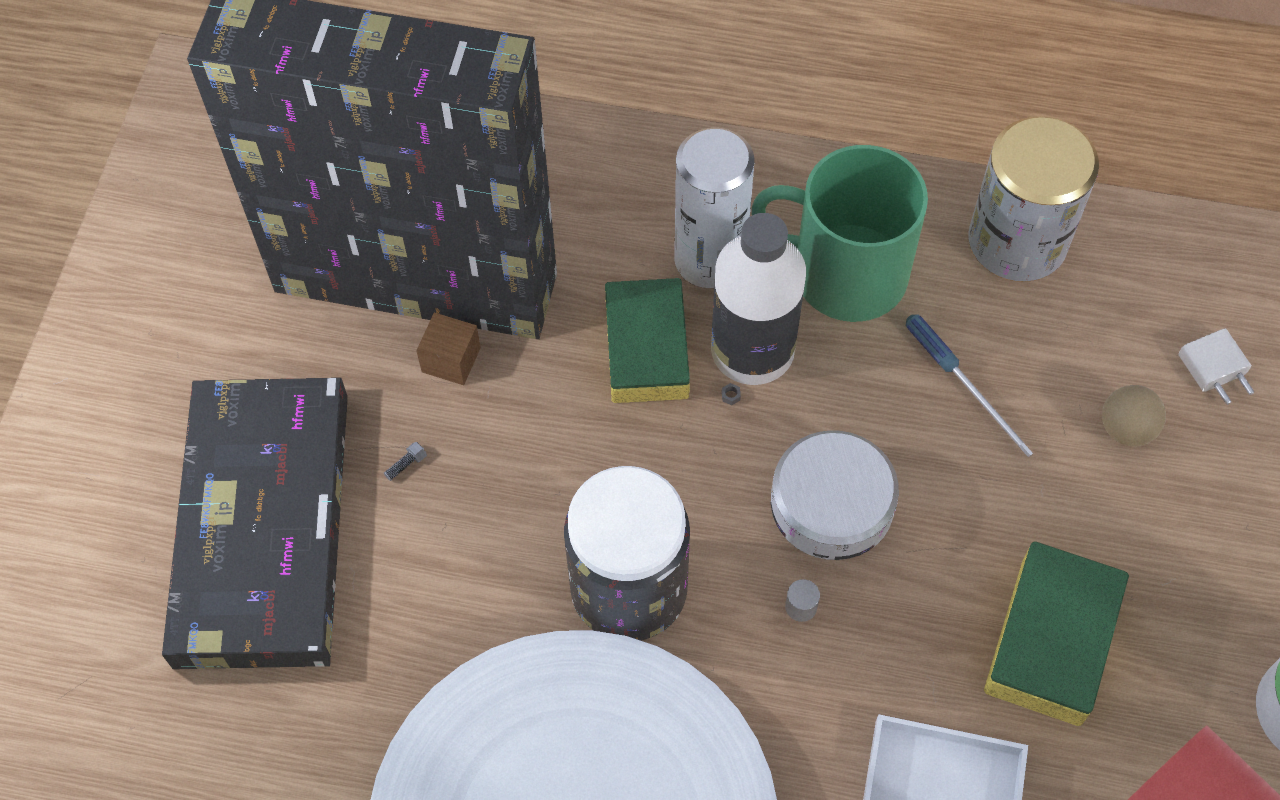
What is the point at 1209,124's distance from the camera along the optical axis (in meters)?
2.287

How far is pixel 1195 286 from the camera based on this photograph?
4.248ft

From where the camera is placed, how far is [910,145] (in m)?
2.276

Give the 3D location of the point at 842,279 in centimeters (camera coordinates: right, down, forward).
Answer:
(14.2, -8.5, 123.5)

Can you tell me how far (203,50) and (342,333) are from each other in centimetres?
28.1

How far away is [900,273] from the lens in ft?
4.080

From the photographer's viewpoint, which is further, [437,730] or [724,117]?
[724,117]

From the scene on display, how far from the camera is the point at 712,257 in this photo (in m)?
1.254

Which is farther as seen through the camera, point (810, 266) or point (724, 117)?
point (724, 117)

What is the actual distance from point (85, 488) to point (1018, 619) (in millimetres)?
643

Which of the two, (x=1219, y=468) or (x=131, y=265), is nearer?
(x=1219, y=468)

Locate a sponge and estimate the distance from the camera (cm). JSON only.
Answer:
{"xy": [647, 340], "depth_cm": 124.5}

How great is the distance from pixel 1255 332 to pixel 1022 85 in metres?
1.105

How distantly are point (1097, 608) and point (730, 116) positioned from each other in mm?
1272

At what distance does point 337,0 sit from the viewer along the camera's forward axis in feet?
7.850

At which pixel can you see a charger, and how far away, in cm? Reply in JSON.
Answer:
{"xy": [1216, 362], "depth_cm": 124.7}

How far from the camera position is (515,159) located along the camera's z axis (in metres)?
1.078

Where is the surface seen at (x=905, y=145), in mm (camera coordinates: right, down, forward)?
(343, -329, 2276)

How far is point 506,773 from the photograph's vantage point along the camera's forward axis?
1128 millimetres
